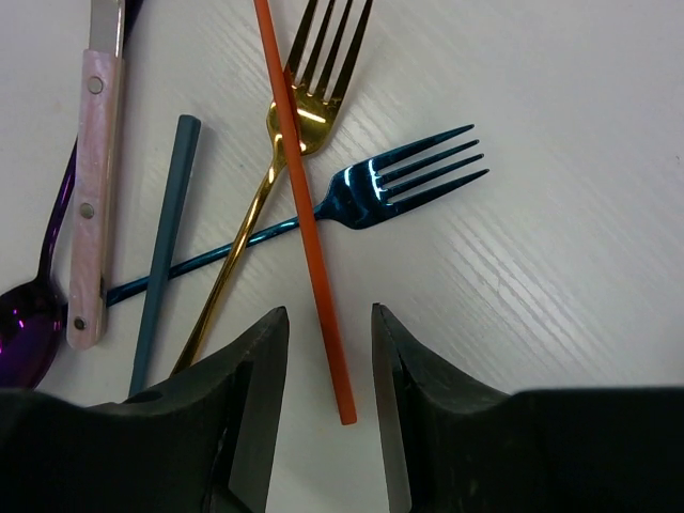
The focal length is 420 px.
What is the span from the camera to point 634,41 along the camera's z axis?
14.1cm

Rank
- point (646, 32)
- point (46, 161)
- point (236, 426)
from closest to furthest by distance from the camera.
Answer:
point (236, 426)
point (646, 32)
point (46, 161)

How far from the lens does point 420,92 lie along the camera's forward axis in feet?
0.494

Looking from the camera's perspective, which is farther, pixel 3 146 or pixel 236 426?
pixel 3 146

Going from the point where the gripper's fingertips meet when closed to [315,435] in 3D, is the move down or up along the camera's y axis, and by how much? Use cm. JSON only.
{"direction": "down", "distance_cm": 5.4}

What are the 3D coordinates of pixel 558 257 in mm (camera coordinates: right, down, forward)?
(79, -1, 155)

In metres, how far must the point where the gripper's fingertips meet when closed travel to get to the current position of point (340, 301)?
0.017

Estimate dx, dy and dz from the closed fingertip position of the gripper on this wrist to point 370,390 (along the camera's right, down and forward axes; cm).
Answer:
(1.6, 3.4, 2.2)

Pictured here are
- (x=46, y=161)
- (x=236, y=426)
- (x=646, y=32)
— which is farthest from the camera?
(x=46, y=161)

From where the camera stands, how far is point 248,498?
0.085 m

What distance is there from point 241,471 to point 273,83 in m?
0.125

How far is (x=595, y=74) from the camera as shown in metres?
0.144

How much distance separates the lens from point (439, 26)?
5.76 inches

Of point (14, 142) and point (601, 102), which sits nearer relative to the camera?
point (601, 102)

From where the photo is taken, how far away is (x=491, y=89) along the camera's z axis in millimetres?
148

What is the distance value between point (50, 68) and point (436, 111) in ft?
0.492

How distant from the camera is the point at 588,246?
0.504ft

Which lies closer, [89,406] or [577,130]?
[577,130]

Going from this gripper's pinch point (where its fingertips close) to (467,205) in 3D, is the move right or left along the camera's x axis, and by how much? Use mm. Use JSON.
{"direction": "right", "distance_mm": 51}

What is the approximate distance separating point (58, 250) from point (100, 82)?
0.072 meters

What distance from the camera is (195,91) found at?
0.159m

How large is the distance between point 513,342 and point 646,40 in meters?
0.114

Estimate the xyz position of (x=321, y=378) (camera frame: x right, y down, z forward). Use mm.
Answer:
(-9, 49, 172)

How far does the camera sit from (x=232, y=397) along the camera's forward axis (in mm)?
79

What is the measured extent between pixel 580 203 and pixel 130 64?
0.576 feet

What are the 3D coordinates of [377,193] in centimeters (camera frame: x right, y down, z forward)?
(1.2, -2.4, 15.5)
